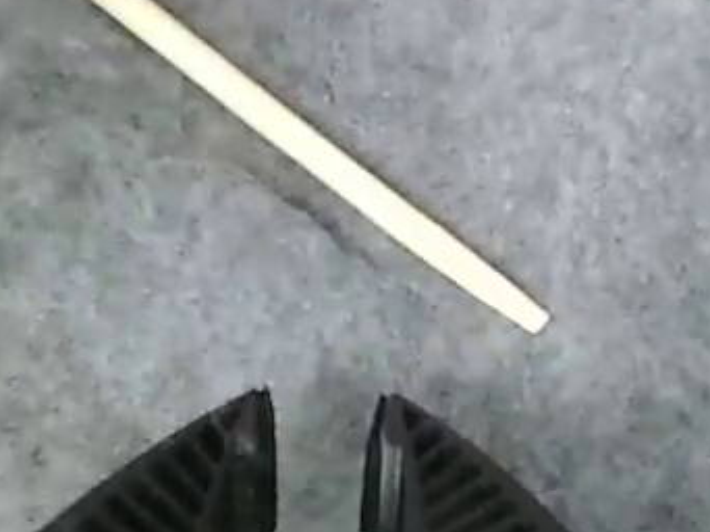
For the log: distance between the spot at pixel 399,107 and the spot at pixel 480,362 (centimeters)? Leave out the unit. 4.1
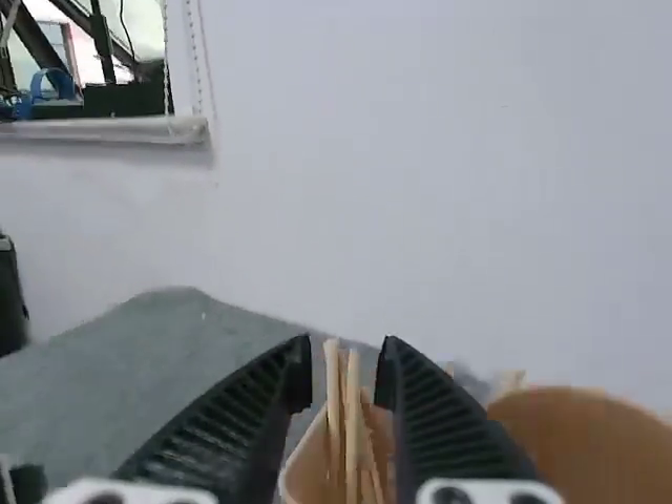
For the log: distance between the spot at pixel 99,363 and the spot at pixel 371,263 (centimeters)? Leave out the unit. 31.7
